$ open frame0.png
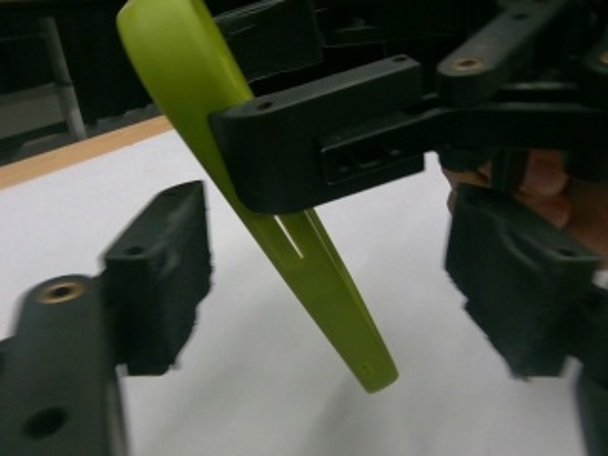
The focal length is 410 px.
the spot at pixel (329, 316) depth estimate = 12cm
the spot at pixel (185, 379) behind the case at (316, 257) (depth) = 11cm
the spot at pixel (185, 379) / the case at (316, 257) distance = 15cm
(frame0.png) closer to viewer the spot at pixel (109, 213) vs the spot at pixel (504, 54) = The spot at pixel (504, 54)
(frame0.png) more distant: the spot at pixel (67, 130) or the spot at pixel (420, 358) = The spot at pixel (67, 130)
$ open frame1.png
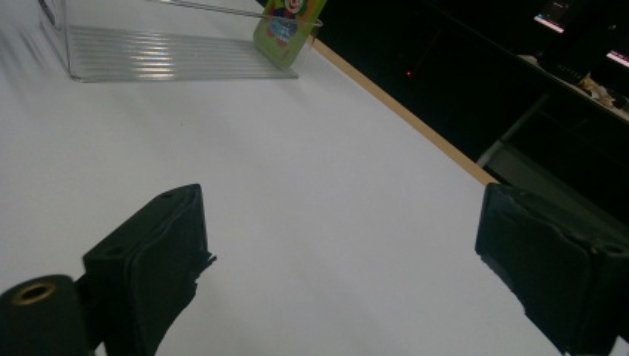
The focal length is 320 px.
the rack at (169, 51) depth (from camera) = 34cm
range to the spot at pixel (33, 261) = 15cm
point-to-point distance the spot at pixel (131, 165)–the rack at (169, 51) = 18cm
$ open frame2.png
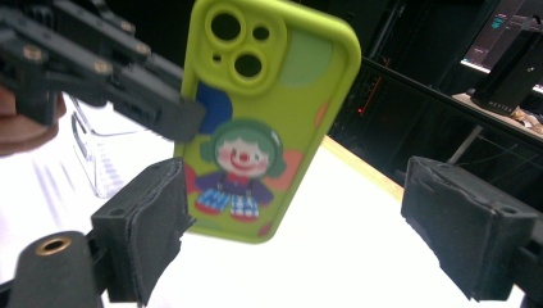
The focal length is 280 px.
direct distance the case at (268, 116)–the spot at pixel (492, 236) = 10cm
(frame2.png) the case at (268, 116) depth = 14cm
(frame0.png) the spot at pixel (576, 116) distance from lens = 7cm
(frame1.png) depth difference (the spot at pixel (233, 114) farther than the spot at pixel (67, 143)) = 10cm
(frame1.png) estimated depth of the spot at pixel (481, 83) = 154cm
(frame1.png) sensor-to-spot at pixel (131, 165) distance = 22cm
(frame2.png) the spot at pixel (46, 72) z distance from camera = 11cm
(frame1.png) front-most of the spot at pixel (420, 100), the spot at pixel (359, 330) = The spot at pixel (359, 330)
